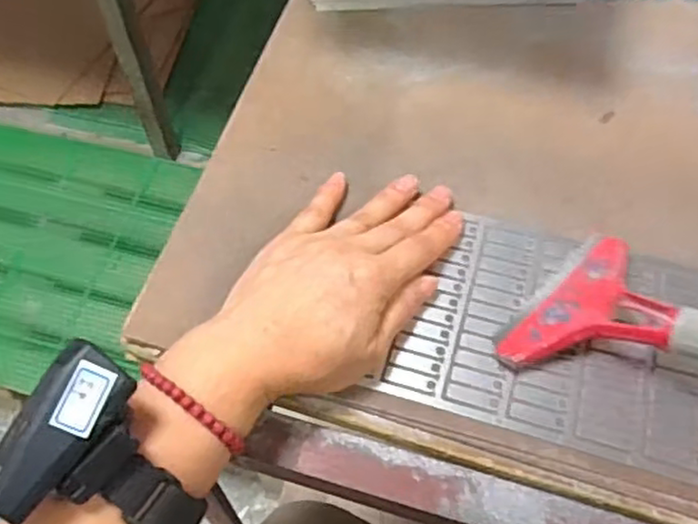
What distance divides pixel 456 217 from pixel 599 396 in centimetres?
12.3

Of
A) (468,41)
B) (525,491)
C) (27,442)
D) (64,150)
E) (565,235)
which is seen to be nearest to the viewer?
(27,442)

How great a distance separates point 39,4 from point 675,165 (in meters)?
1.465

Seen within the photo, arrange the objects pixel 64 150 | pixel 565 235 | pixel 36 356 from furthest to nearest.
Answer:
pixel 64 150 → pixel 36 356 → pixel 565 235

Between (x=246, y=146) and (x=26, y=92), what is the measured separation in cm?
125.9

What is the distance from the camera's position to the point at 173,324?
1.269 feet

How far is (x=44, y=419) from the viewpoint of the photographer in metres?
0.263

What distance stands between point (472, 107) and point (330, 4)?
0.142 m

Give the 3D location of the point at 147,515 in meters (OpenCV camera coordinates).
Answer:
(-0.084, 0.106, 0.286)

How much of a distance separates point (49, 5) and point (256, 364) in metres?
1.453

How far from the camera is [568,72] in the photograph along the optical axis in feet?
1.553

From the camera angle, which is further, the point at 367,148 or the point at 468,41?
the point at 468,41

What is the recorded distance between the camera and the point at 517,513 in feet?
1.119

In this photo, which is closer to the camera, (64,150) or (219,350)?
(219,350)

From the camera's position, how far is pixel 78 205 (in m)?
1.244

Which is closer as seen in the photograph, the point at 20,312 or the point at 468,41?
the point at 468,41

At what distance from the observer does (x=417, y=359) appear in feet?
1.200

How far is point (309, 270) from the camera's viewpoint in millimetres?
351

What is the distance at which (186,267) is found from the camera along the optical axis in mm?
402

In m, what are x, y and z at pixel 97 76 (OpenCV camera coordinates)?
(-0.516, -0.380, 1.401)

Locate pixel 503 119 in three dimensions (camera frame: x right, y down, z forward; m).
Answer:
(0.098, -0.091, 0.451)

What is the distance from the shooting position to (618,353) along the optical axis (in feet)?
1.214

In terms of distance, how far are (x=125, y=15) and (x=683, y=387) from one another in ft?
3.138
